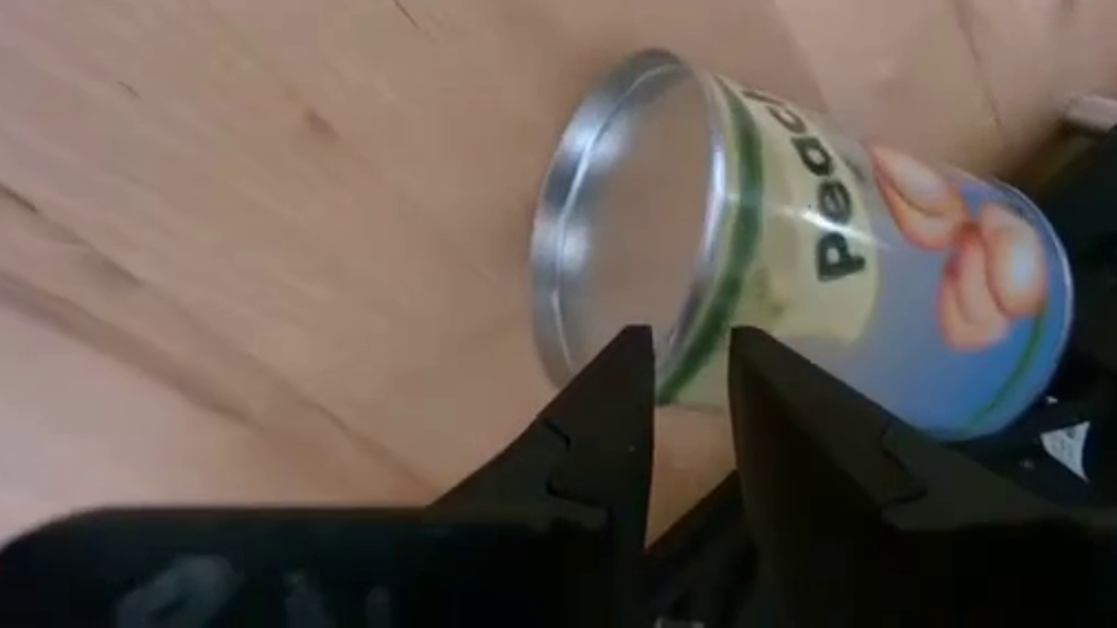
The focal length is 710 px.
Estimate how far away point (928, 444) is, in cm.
6.5
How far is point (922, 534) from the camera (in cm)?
5.0
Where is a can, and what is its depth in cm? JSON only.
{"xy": [730, 217], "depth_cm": 10.8}
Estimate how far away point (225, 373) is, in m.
0.15
